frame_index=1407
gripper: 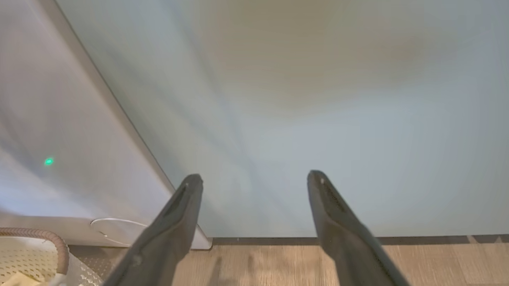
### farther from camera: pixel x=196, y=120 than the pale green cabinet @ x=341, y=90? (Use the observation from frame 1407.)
Yes

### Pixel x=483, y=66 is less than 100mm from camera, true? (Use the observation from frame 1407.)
No

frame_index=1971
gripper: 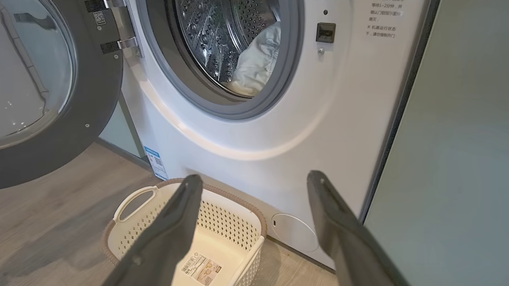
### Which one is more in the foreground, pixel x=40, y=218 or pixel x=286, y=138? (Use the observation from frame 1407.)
Pixel x=286, y=138

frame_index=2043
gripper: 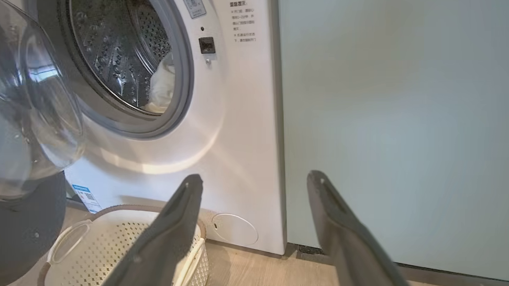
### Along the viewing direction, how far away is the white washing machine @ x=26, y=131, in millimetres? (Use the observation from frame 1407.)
221mm

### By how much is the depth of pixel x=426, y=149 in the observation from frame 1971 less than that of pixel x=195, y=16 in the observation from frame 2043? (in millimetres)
51mm

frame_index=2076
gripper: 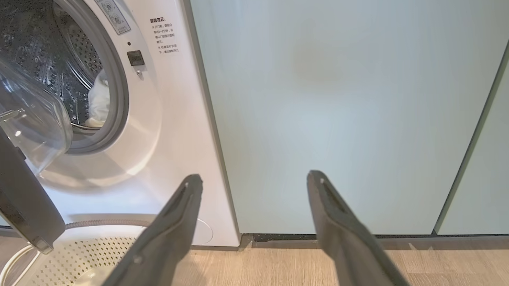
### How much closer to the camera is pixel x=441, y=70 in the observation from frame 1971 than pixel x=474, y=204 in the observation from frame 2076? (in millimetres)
230mm

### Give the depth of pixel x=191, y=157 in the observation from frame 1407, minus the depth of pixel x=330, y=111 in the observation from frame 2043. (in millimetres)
-124mm

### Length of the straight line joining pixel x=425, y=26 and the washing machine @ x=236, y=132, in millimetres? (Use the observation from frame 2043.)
285mm

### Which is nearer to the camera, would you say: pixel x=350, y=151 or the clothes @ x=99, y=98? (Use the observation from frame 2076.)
Pixel x=350, y=151

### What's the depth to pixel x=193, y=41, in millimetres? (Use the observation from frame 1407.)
150mm

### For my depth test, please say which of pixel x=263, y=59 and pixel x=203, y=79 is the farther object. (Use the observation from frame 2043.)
Pixel x=203, y=79

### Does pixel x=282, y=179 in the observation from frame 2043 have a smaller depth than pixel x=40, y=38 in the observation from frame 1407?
No

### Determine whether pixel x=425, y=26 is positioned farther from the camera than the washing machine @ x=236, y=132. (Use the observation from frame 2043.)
No

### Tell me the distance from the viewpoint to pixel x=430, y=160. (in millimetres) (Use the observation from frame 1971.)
305mm

